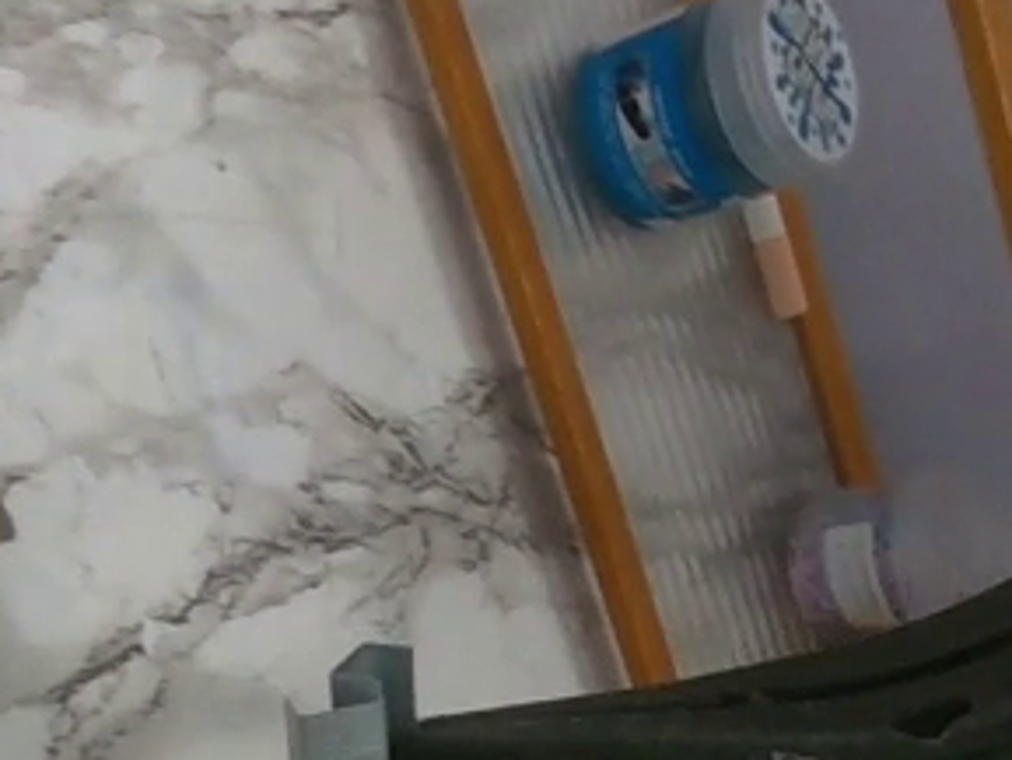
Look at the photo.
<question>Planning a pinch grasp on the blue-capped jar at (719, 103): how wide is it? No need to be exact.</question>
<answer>I'd put it at 6 centimetres.</answer>
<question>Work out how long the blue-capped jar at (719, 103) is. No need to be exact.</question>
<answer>9 centimetres.</answer>
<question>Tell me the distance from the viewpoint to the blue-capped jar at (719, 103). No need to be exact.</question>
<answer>46 centimetres.</answer>
